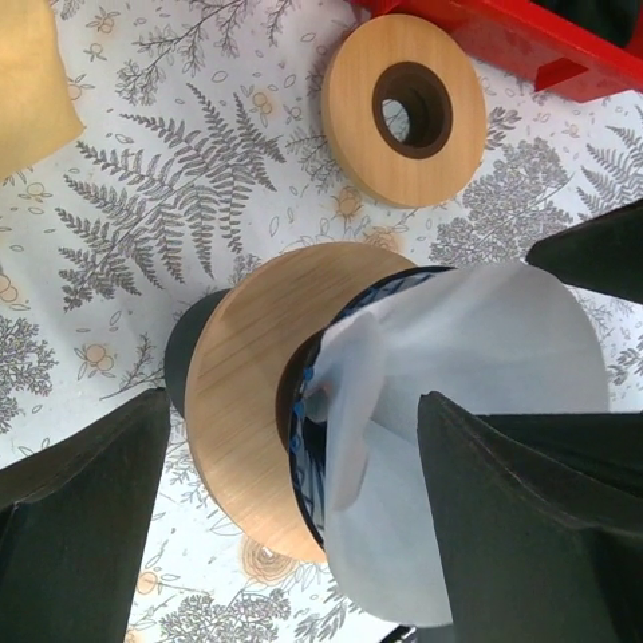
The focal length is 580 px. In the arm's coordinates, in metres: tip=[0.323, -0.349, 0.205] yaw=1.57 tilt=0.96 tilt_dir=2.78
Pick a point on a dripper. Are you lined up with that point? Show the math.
Dripper: at (248, 390)
Where the gripper would land if lowered straight down: (294, 400)
Error right in the image ~ 0.007 m, after correcting for the viewing angle (in raw pixels, the point is left of the landing spot)
Error up in the image ~ -0.003 m
Image right, in the arm's axes = (cos(yaw), sin(yaw)) = (cos(1.57), sin(1.57)) = (0.001, 1.000)
Image up, in the arm's axes = (-sin(yaw), cos(yaw)) = (-1.000, 0.001)
Move = error right * image right + error up * image up = 0.007 * (0.001, 1.000) + (-0.003) * (-1.000, 0.001) = (0.003, 0.007) m
New position = tip + move = (0.323, -0.349) + (0.003, 0.007) = (0.326, -0.342) m
Distance to move = sqrt(0.003**2 + 0.007**2) = 0.008 m
Lined up (within 0.02 m)? 0.008 < 0.02, so yes
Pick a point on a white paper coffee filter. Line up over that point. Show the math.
White paper coffee filter: at (496, 335)
Where the gripper would land if lowered straight down: (294, 400)
Error right in the image ~ 0.051 m
Error up in the image ~ 0.017 m
Image right, in the arm's axes = (cos(yaw), sin(yaw)) = (cos(1.57), sin(1.57)) = (0.001, 1.000)
Image up, in the arm's axes = (-sin(yaw), cos(yaw)) = (-1.000, 0.001)
Move = error right * image right + error up * image up = 0.051 * (0.001, 1.000) + 0.017 * (-1.000, 0.001) = (-0.017, 0.051) m
New position = tip + move = (0.323, -0.349) + (-0.017, 0.051) = (0.306, -0.298) m
Distance to move = sqrt((-0.017)**2 + 0.051**2) = 0.054 m
Already lined up (within 0.02 m)? 0.054 >= 0.02, so no
